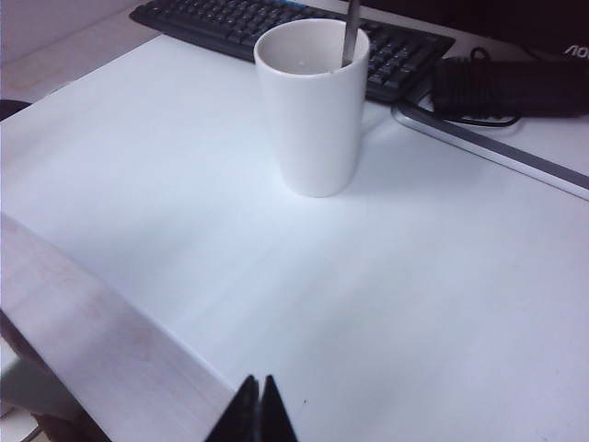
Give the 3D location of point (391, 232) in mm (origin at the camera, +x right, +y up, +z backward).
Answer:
(75, -10, -340)

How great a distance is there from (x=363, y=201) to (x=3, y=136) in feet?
1.32

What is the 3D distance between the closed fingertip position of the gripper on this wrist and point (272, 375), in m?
0.19

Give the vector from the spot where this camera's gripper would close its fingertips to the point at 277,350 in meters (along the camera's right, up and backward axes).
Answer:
(-0.006, -0.051, -0.185)

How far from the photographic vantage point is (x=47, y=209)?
15.12 inches

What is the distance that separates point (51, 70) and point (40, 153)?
11.67 inches

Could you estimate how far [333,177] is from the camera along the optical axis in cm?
35.6

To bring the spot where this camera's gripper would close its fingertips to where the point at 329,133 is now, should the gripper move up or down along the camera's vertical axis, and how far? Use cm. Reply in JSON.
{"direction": "up", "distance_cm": 10.3}

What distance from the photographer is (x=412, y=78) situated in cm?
43.5

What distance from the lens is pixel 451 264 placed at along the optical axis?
12.43 inches

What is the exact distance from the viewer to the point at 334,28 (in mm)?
328

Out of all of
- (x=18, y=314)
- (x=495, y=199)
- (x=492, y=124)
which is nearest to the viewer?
(x=18, y=314)

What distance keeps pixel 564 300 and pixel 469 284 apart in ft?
0.20

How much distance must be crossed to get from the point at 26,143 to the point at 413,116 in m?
0.41

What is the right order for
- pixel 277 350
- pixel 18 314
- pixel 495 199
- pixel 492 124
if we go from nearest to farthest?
pixel 277 350
pixel 18 314
pixel 495 199
pixel 492 124

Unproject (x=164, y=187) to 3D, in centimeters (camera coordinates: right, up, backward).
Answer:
(-12.7, 3.0, -39.3)

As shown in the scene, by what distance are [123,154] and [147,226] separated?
10.9cm

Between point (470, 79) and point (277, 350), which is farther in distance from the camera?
point (470, 79)

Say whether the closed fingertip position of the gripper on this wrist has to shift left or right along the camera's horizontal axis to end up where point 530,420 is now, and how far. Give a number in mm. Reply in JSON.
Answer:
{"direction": "right", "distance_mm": 142}

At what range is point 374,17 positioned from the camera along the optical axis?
590 mm

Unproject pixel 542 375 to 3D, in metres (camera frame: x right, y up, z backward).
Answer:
(0.149, -0.096, -0.259)

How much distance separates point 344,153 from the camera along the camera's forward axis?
1.121 ft

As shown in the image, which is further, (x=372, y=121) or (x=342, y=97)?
(x=372, y=121)

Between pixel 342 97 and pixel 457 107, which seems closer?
pixel 342 97

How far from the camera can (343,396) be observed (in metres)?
0.26

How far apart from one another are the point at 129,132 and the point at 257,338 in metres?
0.28

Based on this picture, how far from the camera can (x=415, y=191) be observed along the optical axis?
36.8 cm
